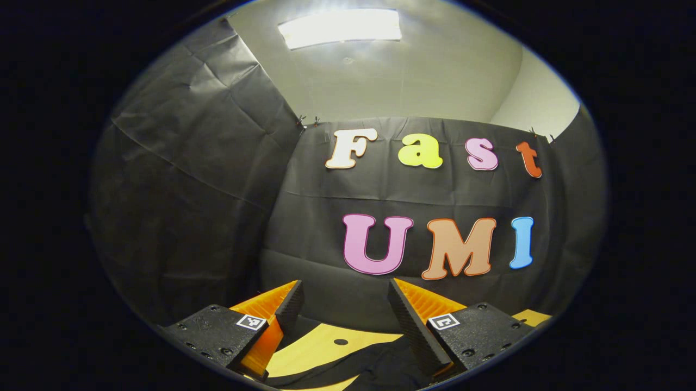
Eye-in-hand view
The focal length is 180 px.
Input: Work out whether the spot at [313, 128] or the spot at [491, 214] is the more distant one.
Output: spot at [313, 128]
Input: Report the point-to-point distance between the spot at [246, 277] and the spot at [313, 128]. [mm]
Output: 1130
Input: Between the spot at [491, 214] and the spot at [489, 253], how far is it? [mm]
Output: 198
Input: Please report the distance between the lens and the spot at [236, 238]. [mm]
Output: 604
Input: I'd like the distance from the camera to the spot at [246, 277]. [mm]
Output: 623
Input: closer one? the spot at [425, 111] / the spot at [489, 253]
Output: spot at [489, 253]
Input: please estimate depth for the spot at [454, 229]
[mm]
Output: 610
